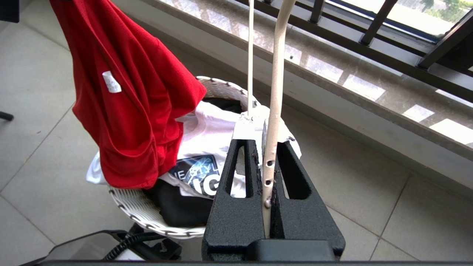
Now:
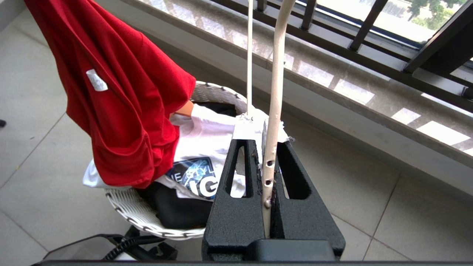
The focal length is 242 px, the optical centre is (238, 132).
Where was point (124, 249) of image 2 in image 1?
[128, 245]
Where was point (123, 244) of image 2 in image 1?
[126, 241]
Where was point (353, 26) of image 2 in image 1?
[365, 19]
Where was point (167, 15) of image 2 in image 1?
[172, 8]
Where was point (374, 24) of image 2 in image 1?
[388, 17]
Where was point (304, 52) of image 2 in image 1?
[313, 46]
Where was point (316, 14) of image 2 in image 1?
[326, 6]
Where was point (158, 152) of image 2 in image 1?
[161, 150]
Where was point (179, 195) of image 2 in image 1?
[182, 193]
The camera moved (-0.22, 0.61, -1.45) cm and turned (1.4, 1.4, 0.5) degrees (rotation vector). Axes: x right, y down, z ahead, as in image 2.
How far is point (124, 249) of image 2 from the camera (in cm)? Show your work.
Match in image 1: (128, 245)
Lens distortion: small
Without the rotation = (128, 245) rotated by (-1.4, -1.4, -0.5) degrees = (120, 255)
Shift in y = 255 − 249 = 6 px, too small to triangulate
Estimated depth ≈ 53.7 cm
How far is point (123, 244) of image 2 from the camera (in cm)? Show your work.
Match in image 1: (126, 241)
Lens distortion: small
Without the rotation = (126, 241) rotated by (-1.4, -1.4, -0.5) degrees = (118, 251)
Shift in y = 251 − 244 = 7 px, too small to triangulate
Estimated depth ≈ 53.9 cm
